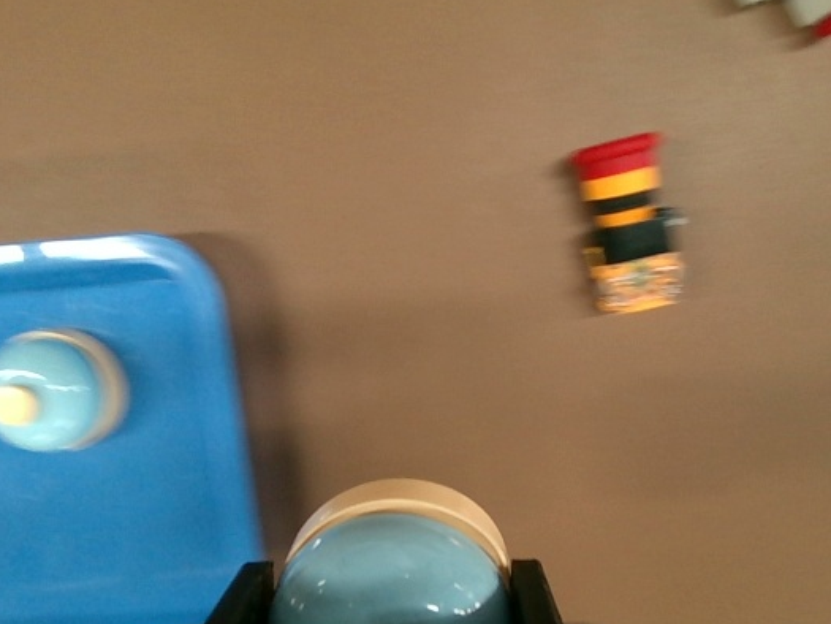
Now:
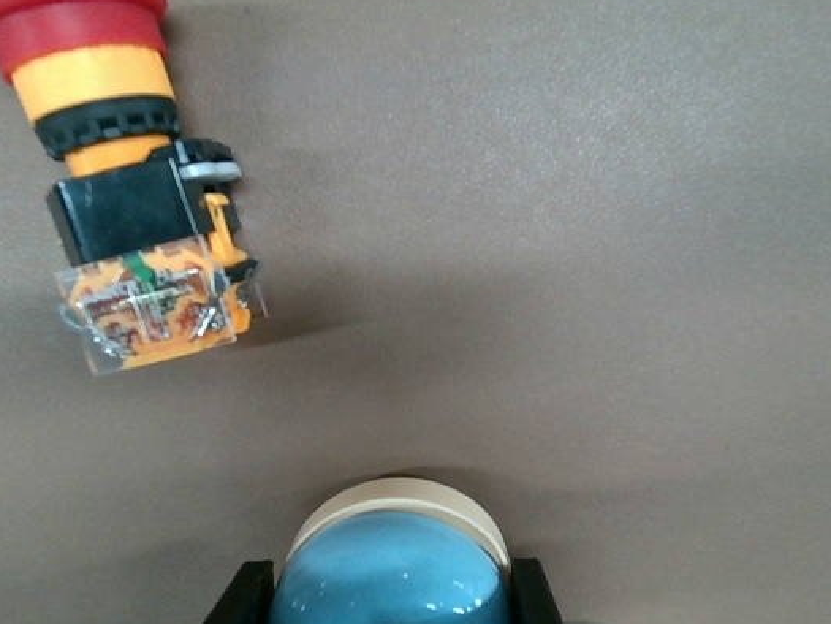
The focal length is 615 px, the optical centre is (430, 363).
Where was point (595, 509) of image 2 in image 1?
[824, 397]
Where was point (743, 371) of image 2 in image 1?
out of view
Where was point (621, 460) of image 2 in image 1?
out of view
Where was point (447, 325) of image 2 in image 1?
[754, 297]
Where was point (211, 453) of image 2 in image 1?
[621, 364]
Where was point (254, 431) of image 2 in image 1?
[646, 352]
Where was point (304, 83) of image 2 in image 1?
[694, 176]
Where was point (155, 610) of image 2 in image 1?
[578, 451]
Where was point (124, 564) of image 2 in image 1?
[565, 425]
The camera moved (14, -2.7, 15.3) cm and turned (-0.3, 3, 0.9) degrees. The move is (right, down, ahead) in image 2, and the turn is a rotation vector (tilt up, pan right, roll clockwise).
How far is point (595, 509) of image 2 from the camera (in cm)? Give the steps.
In image 1: (824, 397)
Lens distortion: small
Without the rotation = (824, 397) rotated by (0.3, -3, -0.9) degrees = (780, 387)
Parallax in x = 780 − 595 = 185 px
Pixels from centre = 780 − 430 = 350 px
Depth = (focal length × move right − pixels from centre × move ahead) ÷ parallax = (615 × 14 − 350 × 15.3) ÷ 185 = (8610 − 5355) ÷ 185 = 3255 ÷ 185 = 17.6 cm
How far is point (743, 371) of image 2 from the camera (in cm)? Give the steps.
In image 1: out of view, so can't triangulate
Estimated depth ≈ 15.8 cm
